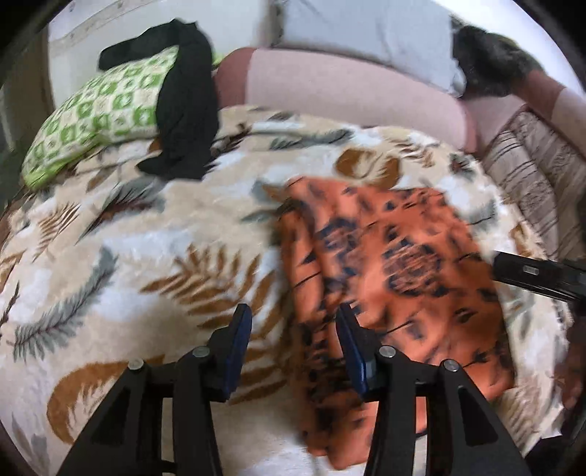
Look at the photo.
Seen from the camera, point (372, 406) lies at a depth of 9 cm.
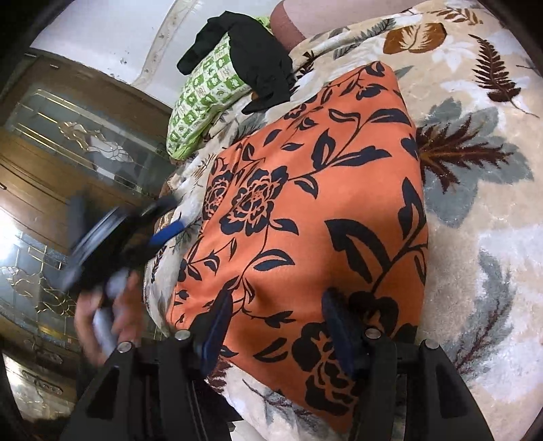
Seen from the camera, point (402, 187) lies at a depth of 9 cm.
